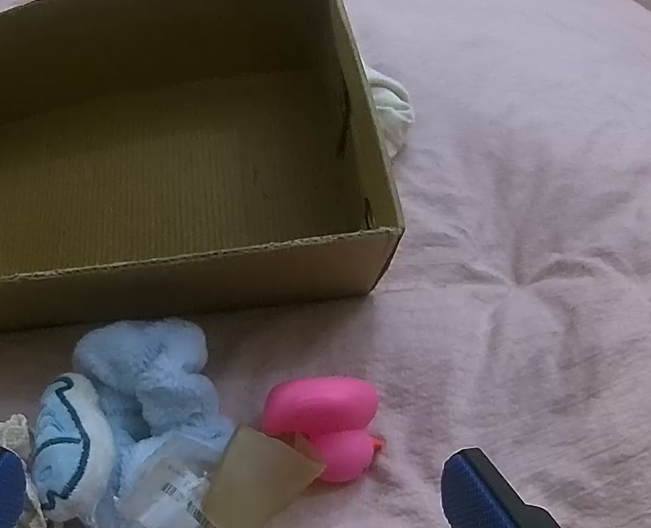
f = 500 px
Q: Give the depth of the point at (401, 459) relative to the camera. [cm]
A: 20.2cm
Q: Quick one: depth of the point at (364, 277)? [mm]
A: 250mm
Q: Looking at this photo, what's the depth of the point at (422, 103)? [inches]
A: 15.9in
